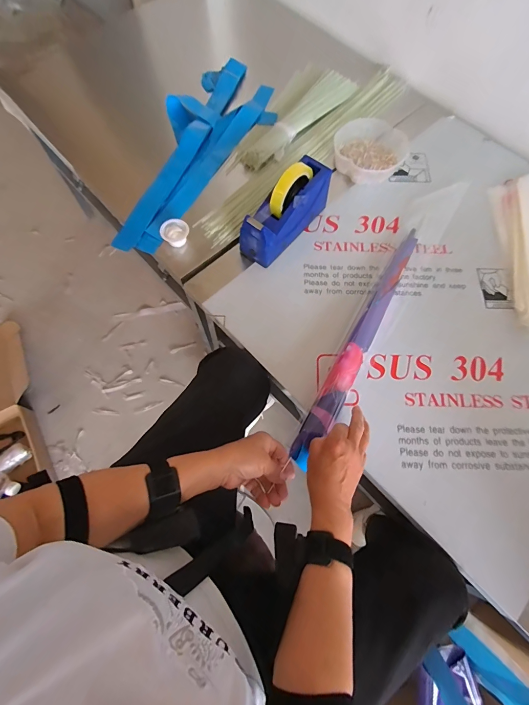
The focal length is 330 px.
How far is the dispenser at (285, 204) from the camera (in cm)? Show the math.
Endpoints: (325, 165), (246, 258)
Real size ~ 23.3 cm
Size in pixels = sqrt((325 - 246)**2 + (258 - 165)**2) = 122 px
Distance from the camera = focal length * real size / size in pixels = 330 * 23.3 / 122 = 63.0 cm
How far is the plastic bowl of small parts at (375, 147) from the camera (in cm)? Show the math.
Endpoints: (333, 151), (408, 151)
Real size ~ 16.6 cm
Size in pixels = 408 - 333 = 75 px
Distance from the camera = focal length * real size / size in pixels = 330 * 16.6 / 75 = 73.0 cm
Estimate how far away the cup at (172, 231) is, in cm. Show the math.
Endpoints: (159, 232), (189, 232)
Real size ~ 6.0 cm
Size in pixels = 189 - 159 = 30 px
Distance from the camera = focal length * real size / size in pixels = 330 * 6.0 / 30 = 66.0 cm
